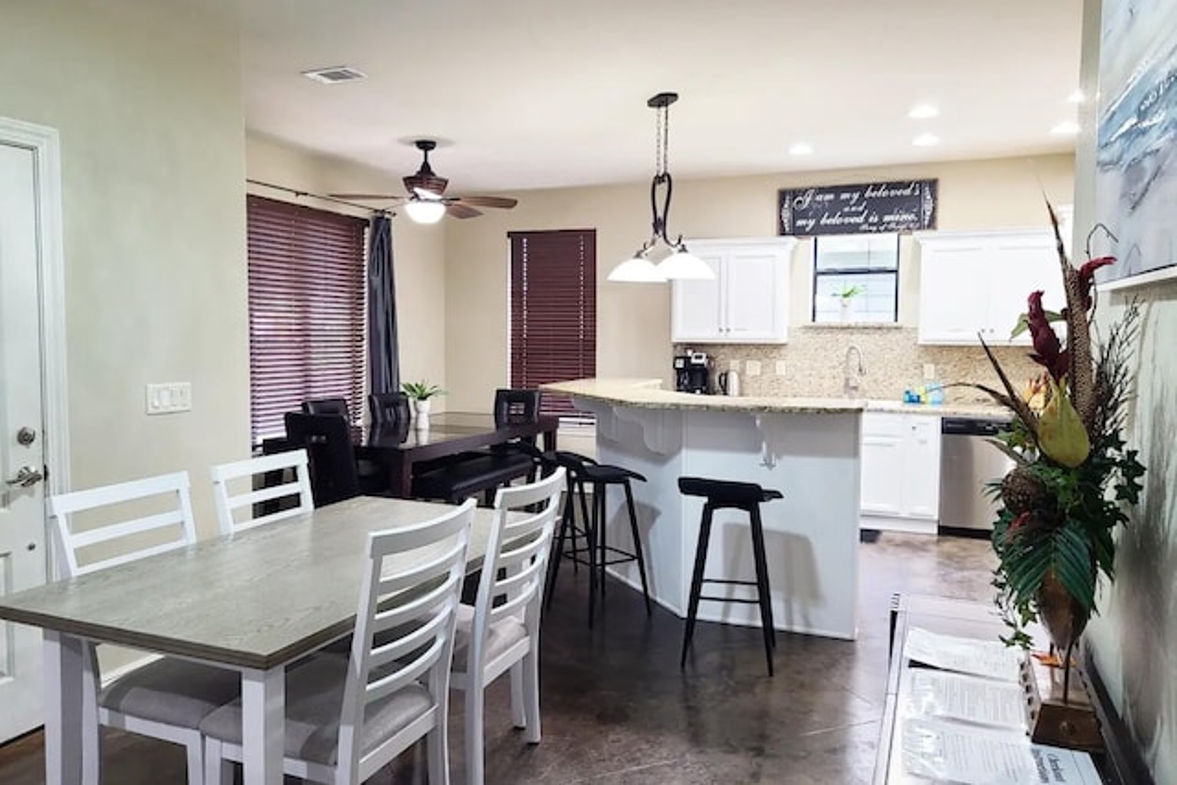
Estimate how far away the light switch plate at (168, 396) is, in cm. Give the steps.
Opposite edges: (145, 398), (191, 398)
True size ~ 18.9 cm
Size in the image = 191 - 145 = 46 px
Focal length ~ 800 px
Distance = focal length * true size / size in the image = 800 * 18.9 / 46 = 328.7 cm
